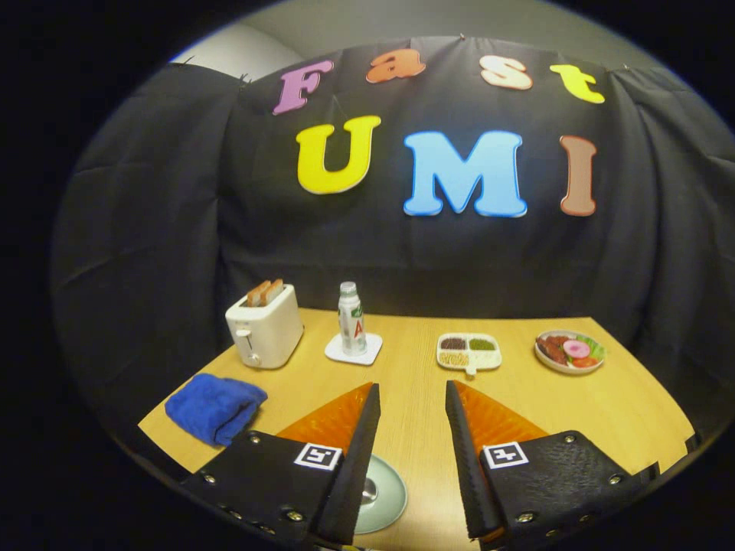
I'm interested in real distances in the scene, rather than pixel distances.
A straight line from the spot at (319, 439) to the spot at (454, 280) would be 712 millimeters long.
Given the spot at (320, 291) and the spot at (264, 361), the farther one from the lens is the spot at (320, 291).
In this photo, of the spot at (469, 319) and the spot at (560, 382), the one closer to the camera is the spot at (560, 382).
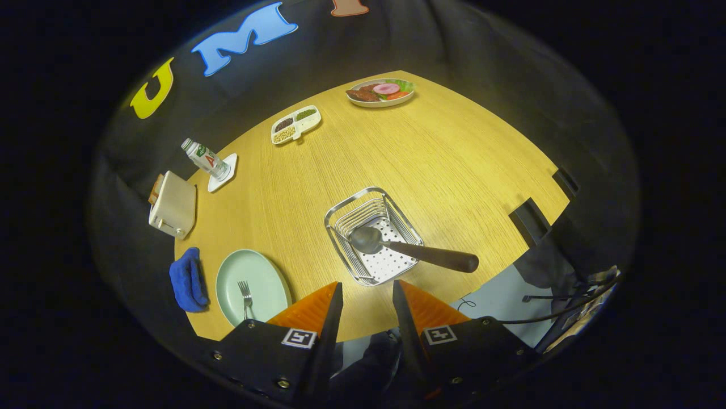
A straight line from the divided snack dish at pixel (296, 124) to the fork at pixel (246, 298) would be 513 millimeters long.
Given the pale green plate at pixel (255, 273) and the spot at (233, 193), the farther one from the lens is the spot at (233, 193).
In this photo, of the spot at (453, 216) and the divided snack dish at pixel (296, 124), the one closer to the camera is the spot at (453, 216).
